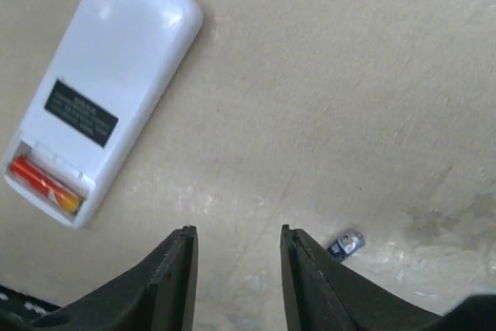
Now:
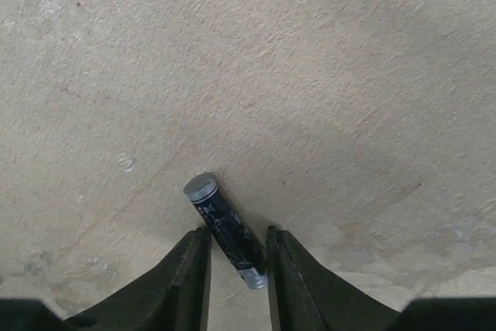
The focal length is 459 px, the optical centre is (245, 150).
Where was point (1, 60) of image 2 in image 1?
[180, 152]
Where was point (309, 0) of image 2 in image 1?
[343, 73]
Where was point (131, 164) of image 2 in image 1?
[262, 199]
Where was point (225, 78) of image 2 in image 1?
[307, 130]
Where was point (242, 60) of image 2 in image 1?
[314, 116]
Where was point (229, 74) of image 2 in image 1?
[308, 127]
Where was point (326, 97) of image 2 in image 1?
[370, 125]
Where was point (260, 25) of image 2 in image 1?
[319, 94]
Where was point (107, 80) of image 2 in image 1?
[240, 148]
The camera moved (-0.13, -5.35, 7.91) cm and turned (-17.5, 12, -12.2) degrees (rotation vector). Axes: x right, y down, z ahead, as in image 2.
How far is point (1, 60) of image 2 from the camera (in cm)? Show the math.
Same point in image 1: (180, 152)
Lens distortion: small
Corrected for the turn = (180, 152) rotated by (17.5, -12, 12.2) degrees = (88, -23)
Shift in x = 88 - 1 = 87 px
Pixels from centre = 88 - 245 = -157 px
Depth = (focal length * move right - pixels from centre * move ahead) / shift = (459 * (-0.13) - (-157) * 7.91) / 87 = (-59.67 - (-1241.87)) / 87 = 1182.2 / 87 = 13.6 cm
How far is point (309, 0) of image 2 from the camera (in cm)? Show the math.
Same point in image 1: (343, 73)
Lens distortion: small
Corrected for the turn = (343, 73) rotated by (17.5, -12, 12.2) degrees = (281, -64)
Shift in y = -64 - 0 = -64 px
Pixels from centre = -64 - 150 = -214 px
Depth = (focal length * move down - pixels from centre * move ahead) / shift = (459 * (-5.35) - (-214) * 7.91) / (-64) = (-2455.65 - (-1692.74)) / (-64) = -762.91 / (-64) = 11.9 cm
